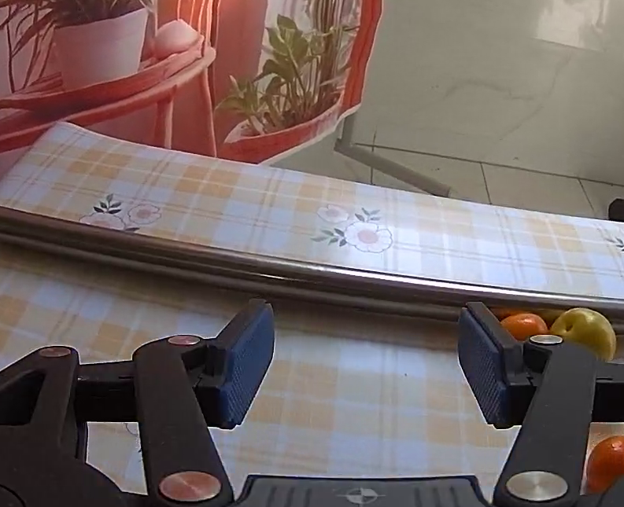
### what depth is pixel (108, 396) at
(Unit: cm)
About 9.5 centimetres.

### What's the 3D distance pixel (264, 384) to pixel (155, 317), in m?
About 0.087 metres.

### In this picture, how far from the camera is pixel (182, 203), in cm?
About 47.8 centimetres.

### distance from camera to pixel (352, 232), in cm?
About 47.6 centimetres.

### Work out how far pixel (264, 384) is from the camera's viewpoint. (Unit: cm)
About 34.9 centimetres.

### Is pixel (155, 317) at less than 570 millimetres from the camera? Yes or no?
Yes.

